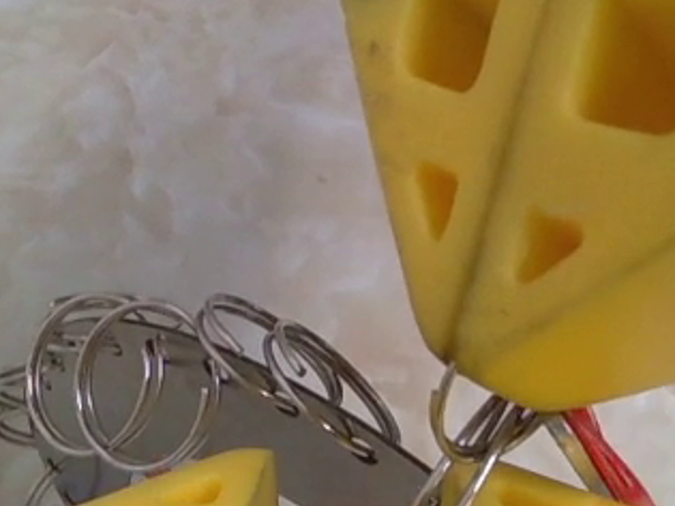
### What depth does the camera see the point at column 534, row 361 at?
The distance from the camera to the point at column 534, row 361 is 66 millimeters.

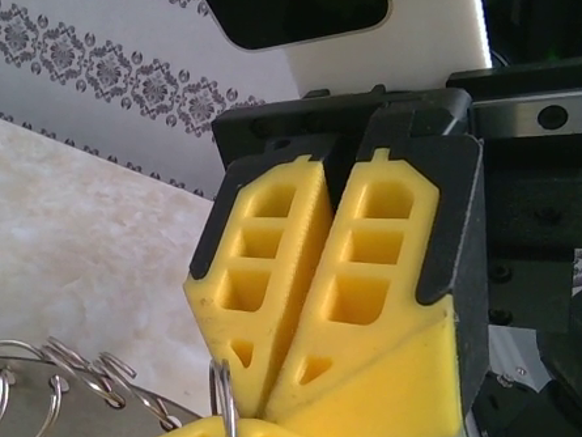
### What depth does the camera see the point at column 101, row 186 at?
The distance from the camera to the point at column 101, row 186 is 507 millimeters.

